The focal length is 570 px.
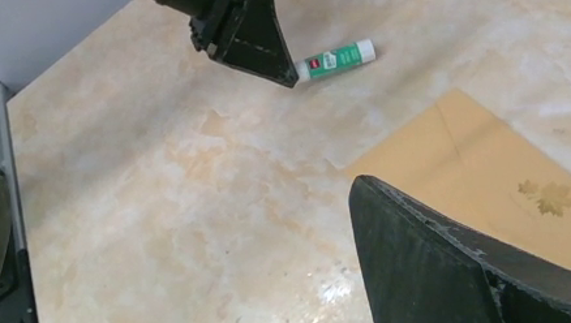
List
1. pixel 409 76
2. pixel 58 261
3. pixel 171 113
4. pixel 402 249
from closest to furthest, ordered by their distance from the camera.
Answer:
pixel 402 249 → pixel 409 76 → pixel 58 261 → pixel 171 113

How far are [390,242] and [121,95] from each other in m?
0.581

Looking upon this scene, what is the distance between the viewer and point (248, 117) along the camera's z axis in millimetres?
545

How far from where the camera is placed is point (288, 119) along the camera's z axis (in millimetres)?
522

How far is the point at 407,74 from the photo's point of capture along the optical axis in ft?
1.616

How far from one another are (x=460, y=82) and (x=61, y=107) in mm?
491

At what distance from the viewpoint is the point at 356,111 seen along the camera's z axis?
0.494 metres

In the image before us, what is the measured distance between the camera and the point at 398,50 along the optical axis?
20.14 inches

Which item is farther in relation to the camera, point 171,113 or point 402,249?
point 171,113

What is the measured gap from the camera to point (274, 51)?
483 millimetres

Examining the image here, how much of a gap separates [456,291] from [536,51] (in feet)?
1.322

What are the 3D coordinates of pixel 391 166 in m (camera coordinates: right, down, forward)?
(0.079, 0.002, 0.451)

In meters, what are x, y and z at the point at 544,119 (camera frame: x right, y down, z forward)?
(0.177, -0.031, 0.421)

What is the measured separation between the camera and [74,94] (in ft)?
2.323

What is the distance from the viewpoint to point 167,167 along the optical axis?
55.7 cm

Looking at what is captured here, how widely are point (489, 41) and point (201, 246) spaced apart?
0.291 m

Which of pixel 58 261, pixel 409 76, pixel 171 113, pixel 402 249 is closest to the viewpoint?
pixel 402 249

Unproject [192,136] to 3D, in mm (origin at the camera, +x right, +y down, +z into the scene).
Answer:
(-95, -26, 566)

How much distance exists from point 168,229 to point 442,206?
0.775 feet

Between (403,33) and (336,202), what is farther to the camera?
(403,33)

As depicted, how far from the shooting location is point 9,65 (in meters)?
0.812

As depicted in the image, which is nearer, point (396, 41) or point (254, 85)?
point (396, 41)

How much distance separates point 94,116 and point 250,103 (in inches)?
8.83
